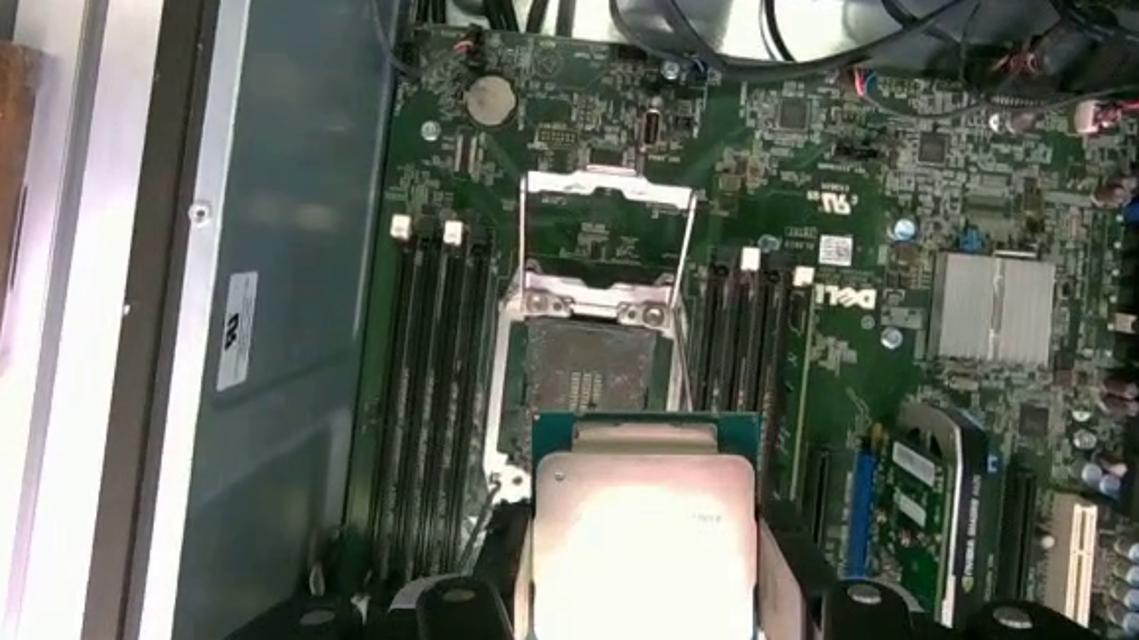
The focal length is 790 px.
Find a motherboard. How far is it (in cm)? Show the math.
Location: (875, 270)
Edges: (370, 303), (1117, 361)
Apparent span = √((1117 - 370)² + (361 - 303)²) = 749 px
Physical span ≈ 30.3 cm
Distance from the camera = focal length × physical span / apparent span = 790 × 30.3 / 749 = 32.0 cm
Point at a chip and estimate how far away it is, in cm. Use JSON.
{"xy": [933, 144], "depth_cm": 31.8}
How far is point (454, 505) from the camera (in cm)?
31.1
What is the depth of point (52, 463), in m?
0.332
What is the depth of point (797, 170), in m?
0.318
